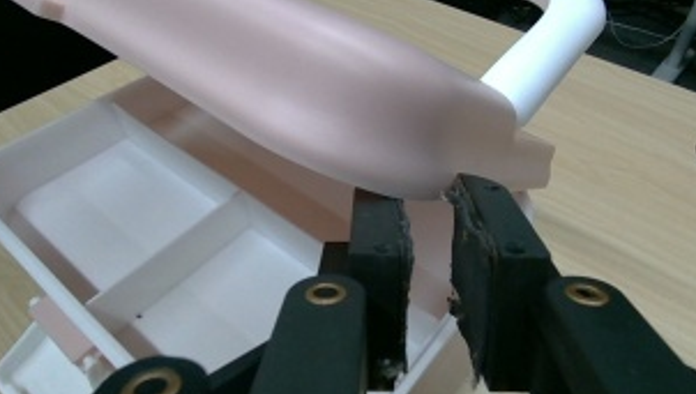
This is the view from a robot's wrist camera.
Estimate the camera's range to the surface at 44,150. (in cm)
Approximately 26 cm.

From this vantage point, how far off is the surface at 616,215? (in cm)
Approximately 37 cm.

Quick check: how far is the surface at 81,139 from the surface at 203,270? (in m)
Approximately 0.10 m.

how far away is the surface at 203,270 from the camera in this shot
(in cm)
Approximately 23 cm.

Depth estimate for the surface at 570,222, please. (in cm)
Approximately 36 cm.

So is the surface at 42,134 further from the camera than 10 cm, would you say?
Yes.

